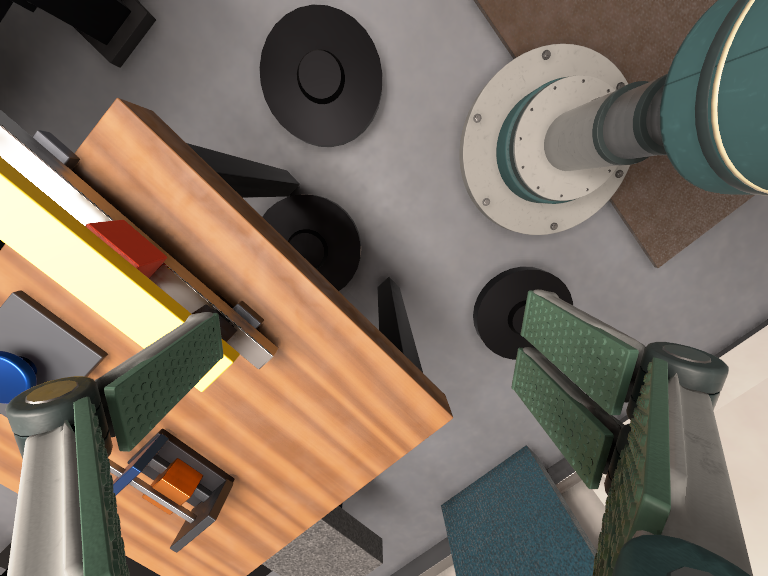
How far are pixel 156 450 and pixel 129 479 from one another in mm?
40

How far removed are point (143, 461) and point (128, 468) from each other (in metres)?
0.026

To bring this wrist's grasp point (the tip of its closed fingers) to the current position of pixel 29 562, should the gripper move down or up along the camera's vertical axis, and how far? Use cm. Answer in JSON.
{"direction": "down", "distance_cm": 2.4}

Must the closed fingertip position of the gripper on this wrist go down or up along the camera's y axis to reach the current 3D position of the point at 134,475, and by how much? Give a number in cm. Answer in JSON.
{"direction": "down", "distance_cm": 21.9}

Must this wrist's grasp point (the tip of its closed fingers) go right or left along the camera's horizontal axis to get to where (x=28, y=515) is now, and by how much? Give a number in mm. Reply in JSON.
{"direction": "left", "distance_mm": 71}

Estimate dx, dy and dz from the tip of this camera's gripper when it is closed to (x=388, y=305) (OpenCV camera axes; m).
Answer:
(0.019, 0.022, 0.717)

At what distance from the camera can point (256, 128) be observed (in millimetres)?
1000

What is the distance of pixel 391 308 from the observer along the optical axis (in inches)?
33.46

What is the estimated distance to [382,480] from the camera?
1.428 meters

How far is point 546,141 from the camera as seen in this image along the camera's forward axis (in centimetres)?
87.7

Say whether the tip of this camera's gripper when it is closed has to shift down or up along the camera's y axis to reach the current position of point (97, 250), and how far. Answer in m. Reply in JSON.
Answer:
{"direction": "up", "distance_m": 0.063}

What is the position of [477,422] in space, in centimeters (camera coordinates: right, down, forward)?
(40.4, 58.1, 135.2)

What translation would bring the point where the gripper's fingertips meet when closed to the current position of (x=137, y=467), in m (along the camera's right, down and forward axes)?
(-0.318, 0.208, 0.238)

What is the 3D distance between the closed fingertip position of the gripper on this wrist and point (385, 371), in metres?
0.303

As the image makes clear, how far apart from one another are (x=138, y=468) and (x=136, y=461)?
0.011 meters

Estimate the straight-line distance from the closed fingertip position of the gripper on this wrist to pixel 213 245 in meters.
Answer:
0.321

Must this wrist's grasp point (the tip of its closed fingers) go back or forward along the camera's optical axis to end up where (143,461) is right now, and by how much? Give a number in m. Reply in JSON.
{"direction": "forward", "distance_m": 0.248}

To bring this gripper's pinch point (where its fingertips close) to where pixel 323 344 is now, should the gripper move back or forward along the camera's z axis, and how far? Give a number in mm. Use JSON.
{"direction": "forward", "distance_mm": 272}

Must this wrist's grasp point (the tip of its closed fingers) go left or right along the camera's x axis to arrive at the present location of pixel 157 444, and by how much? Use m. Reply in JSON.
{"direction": "left", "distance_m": 0.319}

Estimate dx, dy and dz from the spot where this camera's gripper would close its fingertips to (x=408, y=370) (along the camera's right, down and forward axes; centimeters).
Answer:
(4.3, 9.8, 30.4)
